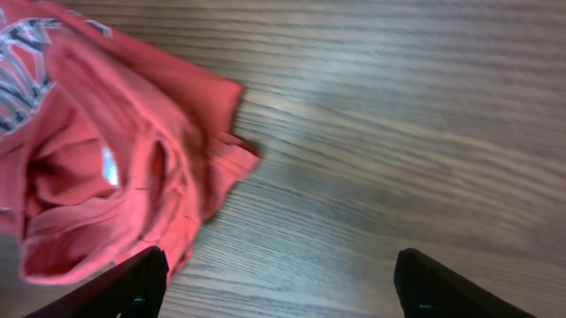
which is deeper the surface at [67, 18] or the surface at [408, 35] the surface at [67, 18]
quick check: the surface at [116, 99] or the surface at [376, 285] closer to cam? the surface at [116, 99]
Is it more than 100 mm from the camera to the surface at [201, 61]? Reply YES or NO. YES
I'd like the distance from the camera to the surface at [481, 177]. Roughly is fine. about 213 mm
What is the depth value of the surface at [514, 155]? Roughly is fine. about 206 mm
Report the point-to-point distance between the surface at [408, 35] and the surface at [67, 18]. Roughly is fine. about 272 mm
